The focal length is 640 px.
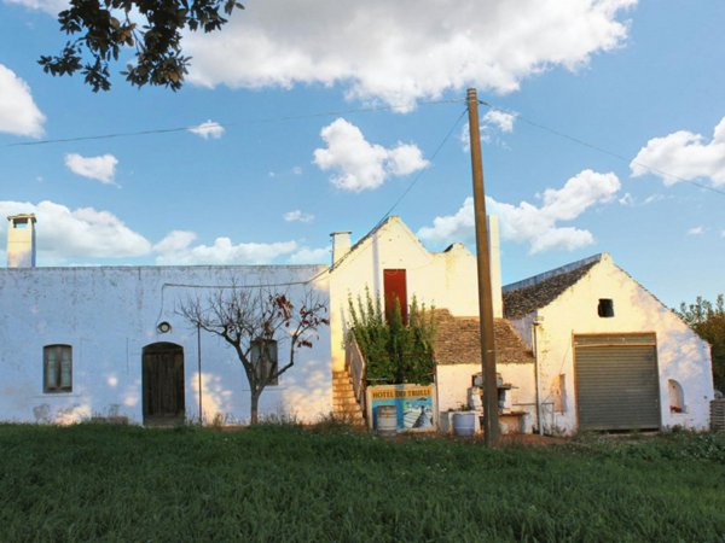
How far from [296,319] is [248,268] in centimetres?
218

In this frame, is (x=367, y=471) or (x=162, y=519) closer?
(x=162, y=519)

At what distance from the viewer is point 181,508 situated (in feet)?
21.4

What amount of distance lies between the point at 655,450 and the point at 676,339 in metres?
8.29

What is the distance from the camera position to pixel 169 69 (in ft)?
21.0

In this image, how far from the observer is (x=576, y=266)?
70.2 ft

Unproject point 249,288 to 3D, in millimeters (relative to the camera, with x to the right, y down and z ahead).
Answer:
(-3477, 539, 19641)

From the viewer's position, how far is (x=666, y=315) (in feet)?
65.1

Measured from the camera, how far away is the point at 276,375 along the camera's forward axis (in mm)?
16344

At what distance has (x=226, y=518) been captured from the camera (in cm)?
610

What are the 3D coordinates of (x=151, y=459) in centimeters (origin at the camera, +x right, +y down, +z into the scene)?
(-319, 285, 966)

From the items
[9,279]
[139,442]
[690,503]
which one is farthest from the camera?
[9,279]

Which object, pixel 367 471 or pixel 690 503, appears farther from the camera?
pixel 367 471

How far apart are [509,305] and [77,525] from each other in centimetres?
1810

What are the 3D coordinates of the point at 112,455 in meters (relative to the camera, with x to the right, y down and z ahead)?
(-3.92, 2.89, 10.02)

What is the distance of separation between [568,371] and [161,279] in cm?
1254

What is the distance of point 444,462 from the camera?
10.0 metres

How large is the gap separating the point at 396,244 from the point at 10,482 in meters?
14.9

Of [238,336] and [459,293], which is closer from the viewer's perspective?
[238,336]

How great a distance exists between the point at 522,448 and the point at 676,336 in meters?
9.94

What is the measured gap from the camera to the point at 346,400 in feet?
64.0

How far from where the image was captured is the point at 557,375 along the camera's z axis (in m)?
19.1

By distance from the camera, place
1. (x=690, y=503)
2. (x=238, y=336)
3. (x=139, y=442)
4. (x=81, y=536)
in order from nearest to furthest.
(x=81, y=536)
(x=690, y=503)
(x=139, y=442)
(x=238, y=336)
